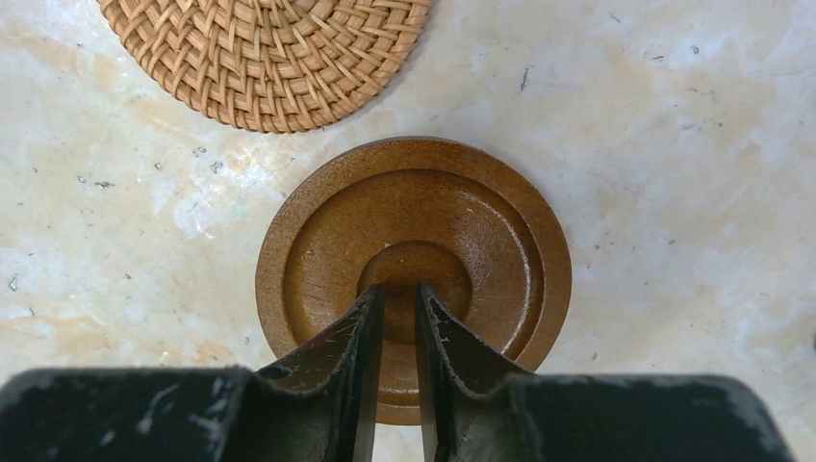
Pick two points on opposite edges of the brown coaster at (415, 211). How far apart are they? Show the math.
Real size ≈ 10.9 cm
Edge pixels: (291, 195), (543, 359)
Size in pixels = √((543 − 291)² + (359 − 195)²) = 301 px
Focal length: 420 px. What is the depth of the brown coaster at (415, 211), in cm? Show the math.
Depth = focal length × real size / size in pixels = 420 × 10.9 / 301 = 15.2 cm
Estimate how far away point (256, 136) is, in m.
0.14
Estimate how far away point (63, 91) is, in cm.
12.8
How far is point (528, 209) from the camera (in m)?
0.14
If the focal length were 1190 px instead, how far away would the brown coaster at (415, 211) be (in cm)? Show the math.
Depth = focal length × real size / size in pixels = 1190 × 10.9 / 301 = 43.1 cm
